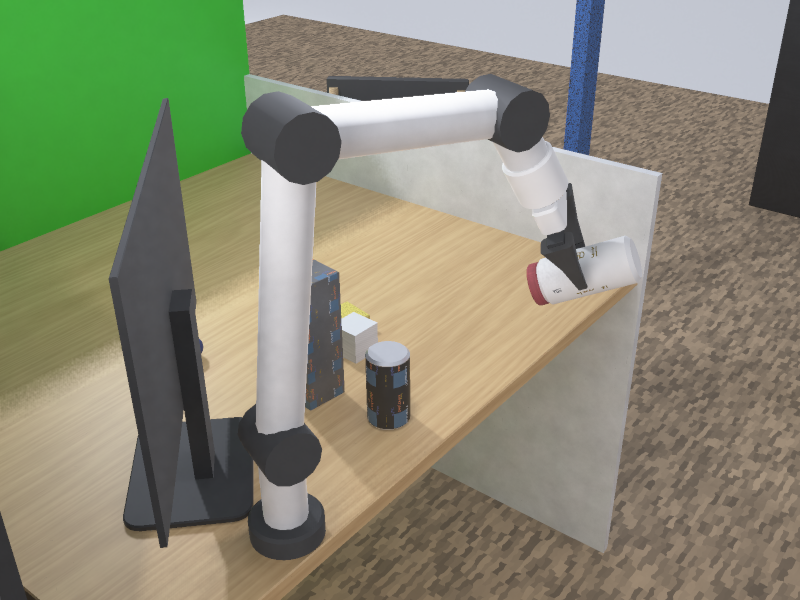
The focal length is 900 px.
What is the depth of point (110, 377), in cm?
148.0
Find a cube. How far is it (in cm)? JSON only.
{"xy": [357, 336], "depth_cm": 148.8}
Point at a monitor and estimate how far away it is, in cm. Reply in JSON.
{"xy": [170, 365], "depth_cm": 110.4}
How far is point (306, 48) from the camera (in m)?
6.279
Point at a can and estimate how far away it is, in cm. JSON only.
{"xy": [388, 385], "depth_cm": 130.9}
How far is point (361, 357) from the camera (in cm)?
151.6
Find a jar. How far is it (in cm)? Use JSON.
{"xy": [595, 268], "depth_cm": 121.8}
